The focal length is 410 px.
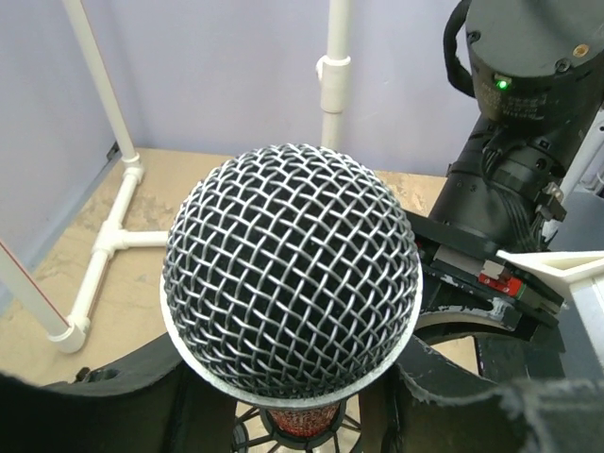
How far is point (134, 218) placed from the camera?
2.484 ft

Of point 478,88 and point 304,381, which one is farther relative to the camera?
point 478,88

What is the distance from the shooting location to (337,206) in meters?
0.072

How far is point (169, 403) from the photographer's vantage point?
0.066 m

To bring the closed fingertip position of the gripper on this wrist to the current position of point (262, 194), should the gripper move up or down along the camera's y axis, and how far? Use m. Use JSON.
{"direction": "up", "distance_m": 0.031}

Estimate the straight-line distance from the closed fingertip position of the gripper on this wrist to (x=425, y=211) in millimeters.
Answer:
660

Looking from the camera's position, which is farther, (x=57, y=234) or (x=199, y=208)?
(x=57, y=234)

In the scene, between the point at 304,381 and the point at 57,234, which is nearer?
the point at 304,381

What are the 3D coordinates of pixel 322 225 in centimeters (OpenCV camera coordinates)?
(0.4, 0.0, 6.9)

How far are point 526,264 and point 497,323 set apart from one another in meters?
0.031

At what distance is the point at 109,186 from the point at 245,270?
844 millimetres

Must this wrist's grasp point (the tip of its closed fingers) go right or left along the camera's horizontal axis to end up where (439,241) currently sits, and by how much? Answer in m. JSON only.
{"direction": "right", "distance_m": 0.069}

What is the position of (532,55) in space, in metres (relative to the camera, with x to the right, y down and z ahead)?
(0.088, -0.065, 0.149)

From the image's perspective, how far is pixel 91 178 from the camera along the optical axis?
848 millimetres

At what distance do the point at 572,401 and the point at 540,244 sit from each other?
0.206 meters

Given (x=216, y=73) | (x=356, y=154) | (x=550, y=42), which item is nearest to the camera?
(x=550, y=42)

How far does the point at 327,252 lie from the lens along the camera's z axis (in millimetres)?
68

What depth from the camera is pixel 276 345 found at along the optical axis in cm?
6.8

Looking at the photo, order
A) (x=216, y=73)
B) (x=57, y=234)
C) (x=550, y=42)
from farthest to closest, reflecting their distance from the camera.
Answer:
(x=216, y=73)
(x=57, y=234)
(x=550, y=42)

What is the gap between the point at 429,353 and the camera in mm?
85

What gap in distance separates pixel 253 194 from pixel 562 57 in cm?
13.9

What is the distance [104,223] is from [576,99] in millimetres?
710

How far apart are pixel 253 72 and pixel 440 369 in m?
0.784

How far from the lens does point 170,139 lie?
926 millimetres

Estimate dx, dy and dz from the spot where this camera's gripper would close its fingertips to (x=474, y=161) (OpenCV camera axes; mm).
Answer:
(93, -60, 65)

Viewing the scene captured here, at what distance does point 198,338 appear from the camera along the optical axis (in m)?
0.076

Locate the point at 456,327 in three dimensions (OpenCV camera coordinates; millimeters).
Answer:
(81, 53, 208)
